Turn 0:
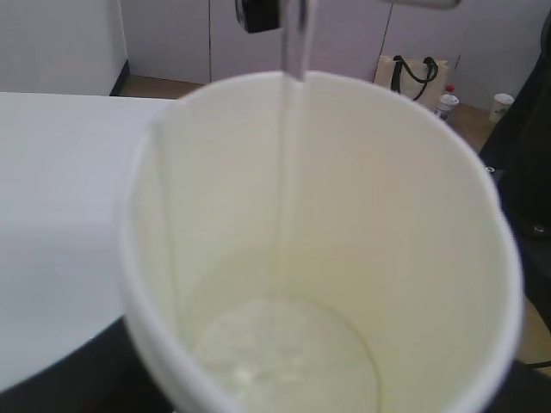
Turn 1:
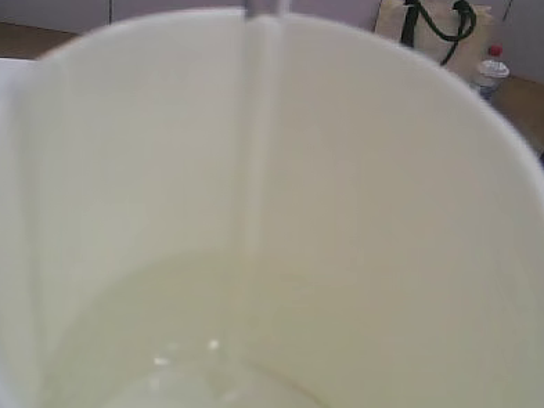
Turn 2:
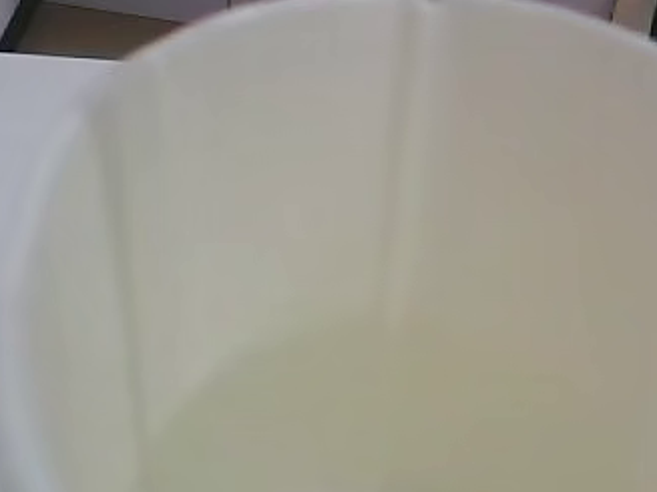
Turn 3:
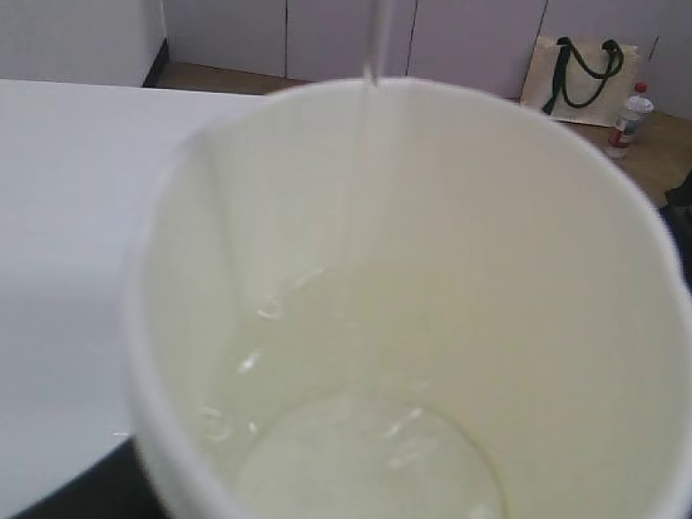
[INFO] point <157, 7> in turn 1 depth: 1.82 m
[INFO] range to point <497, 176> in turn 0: 0.34 m
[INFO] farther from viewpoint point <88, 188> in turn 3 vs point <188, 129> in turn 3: point <188, 129> in turn 3
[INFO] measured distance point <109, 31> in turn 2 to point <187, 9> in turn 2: 0.16 m
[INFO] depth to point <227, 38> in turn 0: 1.76 m
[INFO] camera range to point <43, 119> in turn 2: 0.42 m
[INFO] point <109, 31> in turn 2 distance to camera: 1.91 m
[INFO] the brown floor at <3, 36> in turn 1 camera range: 1.81 m
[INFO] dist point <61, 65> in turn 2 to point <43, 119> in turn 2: 0.05 m
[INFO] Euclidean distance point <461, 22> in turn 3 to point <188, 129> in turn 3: 1.63 m
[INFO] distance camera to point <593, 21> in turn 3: 1.89 m
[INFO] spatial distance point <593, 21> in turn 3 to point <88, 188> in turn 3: 1.91 m
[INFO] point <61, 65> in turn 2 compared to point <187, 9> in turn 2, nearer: point <61, 65> in turn 2
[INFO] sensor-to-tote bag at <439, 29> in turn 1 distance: 2.05 m
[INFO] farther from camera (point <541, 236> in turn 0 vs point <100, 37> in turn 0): point <100, 37> in turn 0
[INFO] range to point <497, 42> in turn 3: 1.90 m
